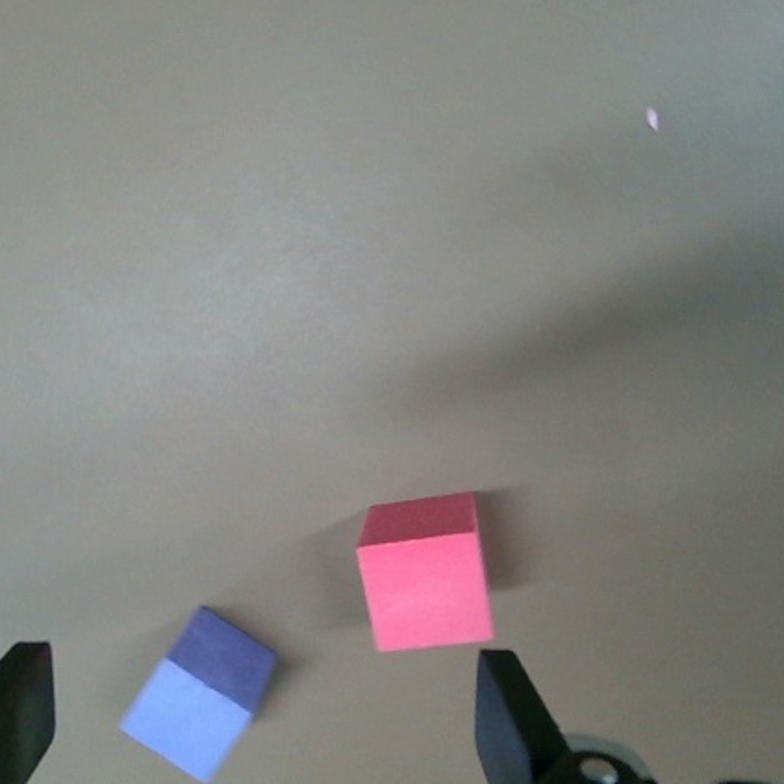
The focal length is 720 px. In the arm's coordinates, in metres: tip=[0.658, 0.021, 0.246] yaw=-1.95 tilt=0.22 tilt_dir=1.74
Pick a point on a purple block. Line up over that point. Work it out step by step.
Purple block: pixel (199, 694)
Spot straight below the gripper: (375, 435)
Gap right in the picture ≈ -0.093 m
Gap up in the picture ≈ -0.138 m
Picture right, in the arm's axes = (cos(yaw), sin(yaw)) = (cos(-1.95), sin(-1.95)) = (-0.370, -0.929)
Picture up, in the arm's axes = (-sin(yaw), cos(yaw)) = (0.929, -0.370)
Move = gap right * picture right + gap up * picture up = -0.093 * (-0.370, -0.929) + (-0.138) * (0.929, -0.370) = (-0.094, 0.137) m
Target = tip + move = (0.658, 0.021) + (-0.094, 0.137) = (0.564, 0.158) m
Distance to move = sqrt((-0.094)^2 + 0.137^2) = 0.166 m
Already lined up (within 0.02 m)? 0.166 >= 0.02, so no
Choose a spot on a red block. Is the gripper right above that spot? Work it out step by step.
Red block: pixel (425, 569)
Spot straight below the gripper: (375, 435)
Gap right in the picture ≈ 0.030 m
Gap up in the picture ≈ -0.055 m
Picture right, in the arm's axes = (cos(yaw), sin(yaw)) = (cos(-1.95), sin(-1.95)) = (-0.370, -0.929)
Picture up, in the arm's axes = (-sin(yaw), cos(yaw)) = (0.929, -0.370)
Move = gap right * picture right + gap up * picture up = 0.030 * (-0.370, -0.929) + (-0.055) * (0.929, -0.370) = (-0.062, -0.008) m
Target = tip + move = (0.658, 0.021) + (-0.062, -0.008) = (0.596, 0.013) m
Distance to move = sqrt((-0.062)^2 + (-0.008)^2) = 0.063 m
Lined up (within 0.02 m)? 0.063 >= 0.02, so no
